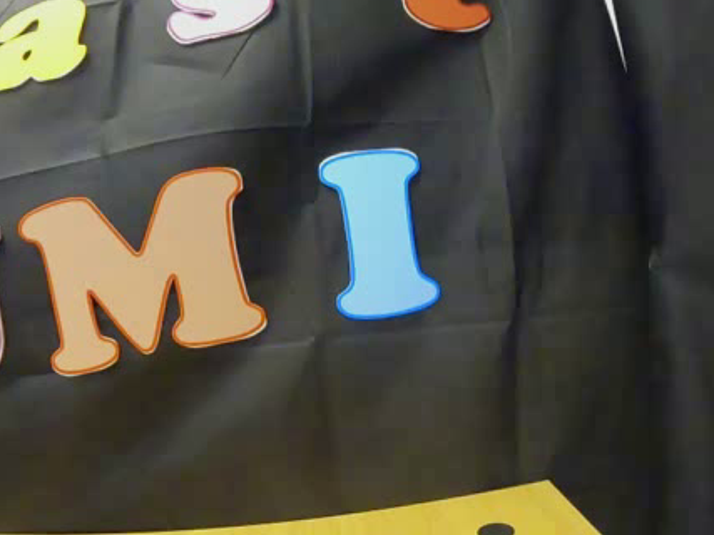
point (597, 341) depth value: 86.2 cm
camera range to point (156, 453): 80.7 cm
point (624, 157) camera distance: 87.1 cm
